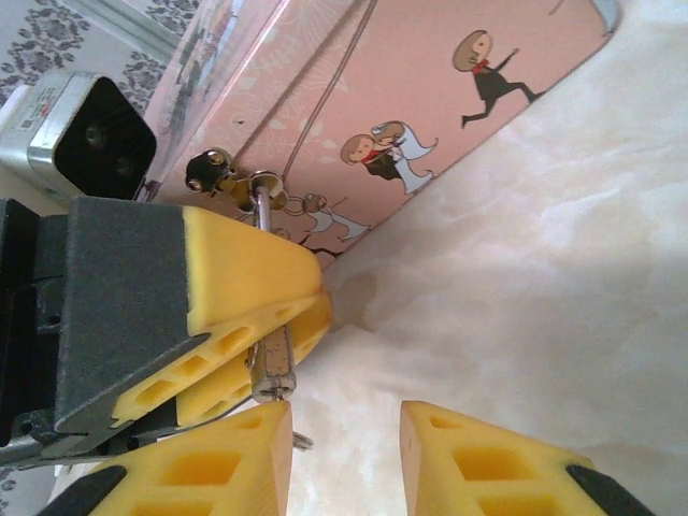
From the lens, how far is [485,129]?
15.1 centimetres

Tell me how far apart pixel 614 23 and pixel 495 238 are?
7.3 cm

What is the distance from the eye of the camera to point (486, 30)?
120 mm

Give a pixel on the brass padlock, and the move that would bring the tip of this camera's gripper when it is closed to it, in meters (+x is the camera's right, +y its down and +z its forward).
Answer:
[272,361], offset (-0.020, -0.008, 0.023)

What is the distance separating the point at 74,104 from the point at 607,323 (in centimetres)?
17.5

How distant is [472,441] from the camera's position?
72mm

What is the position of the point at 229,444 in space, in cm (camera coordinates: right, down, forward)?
(-1.9, 3.1, 7.1)

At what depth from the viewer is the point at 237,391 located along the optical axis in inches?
5.69

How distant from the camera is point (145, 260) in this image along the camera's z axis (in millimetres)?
104

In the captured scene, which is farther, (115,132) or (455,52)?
(115,132)

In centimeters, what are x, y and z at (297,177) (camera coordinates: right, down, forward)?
(-1.7, -3.1, 15.5)

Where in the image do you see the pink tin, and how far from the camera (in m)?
[431,86], 0.133 m

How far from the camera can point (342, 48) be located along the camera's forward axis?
0.387ft

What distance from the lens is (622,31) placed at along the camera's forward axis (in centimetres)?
12.7

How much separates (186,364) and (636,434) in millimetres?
106

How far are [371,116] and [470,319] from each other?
7.3cm

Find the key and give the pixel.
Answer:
[303, 441]

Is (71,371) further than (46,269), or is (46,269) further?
(46,269)

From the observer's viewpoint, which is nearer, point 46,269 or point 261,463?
point 261,463

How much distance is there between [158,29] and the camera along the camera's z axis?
68.5cm
